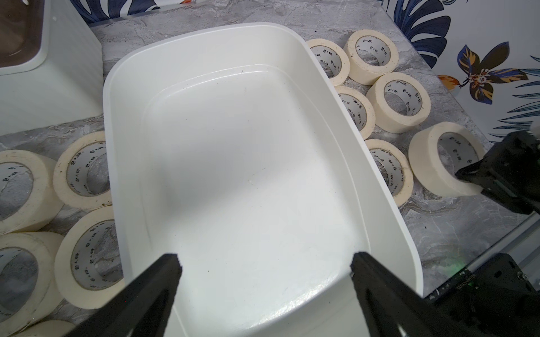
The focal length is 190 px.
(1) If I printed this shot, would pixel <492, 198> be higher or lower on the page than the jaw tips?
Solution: Pixel <492, 198> is higher in the shot.
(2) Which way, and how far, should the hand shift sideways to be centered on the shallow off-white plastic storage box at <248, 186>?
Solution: For the shallow off-white plastic storage box at <248, 186>: 3 cm left.
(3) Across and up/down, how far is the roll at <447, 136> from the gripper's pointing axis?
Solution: The alignment correction needed for the roll at <447, 136> in the tool frame is 34 cm right and 4 cm down.
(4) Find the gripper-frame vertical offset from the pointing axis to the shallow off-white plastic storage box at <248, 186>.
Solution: In the gripper's frame, the vertical correction needed to align with the shallow off-white plastic storage box at <248, 186> is 10 cm down.
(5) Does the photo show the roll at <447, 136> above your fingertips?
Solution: Yes.
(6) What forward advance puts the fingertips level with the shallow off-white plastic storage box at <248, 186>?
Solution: 21 cm more.
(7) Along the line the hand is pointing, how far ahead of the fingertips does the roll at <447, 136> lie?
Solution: 27 cm in the pointing direction.
